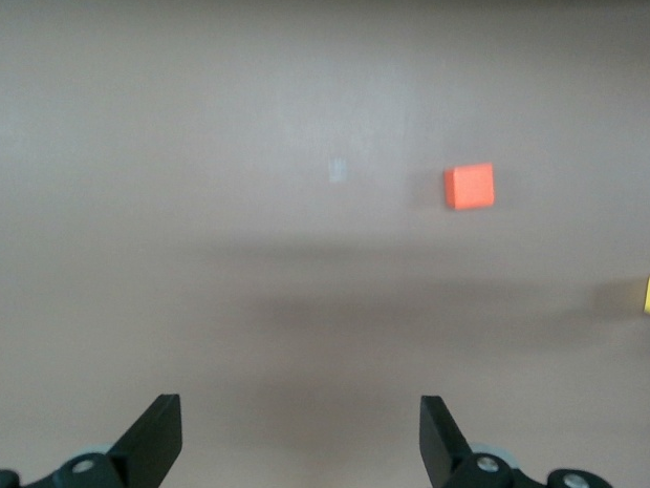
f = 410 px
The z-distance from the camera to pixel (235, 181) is 22.5 in.
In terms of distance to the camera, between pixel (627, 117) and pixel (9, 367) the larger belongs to pixel (9, 367).
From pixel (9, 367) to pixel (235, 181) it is 18.6 in.
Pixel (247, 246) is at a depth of 23.1 in.
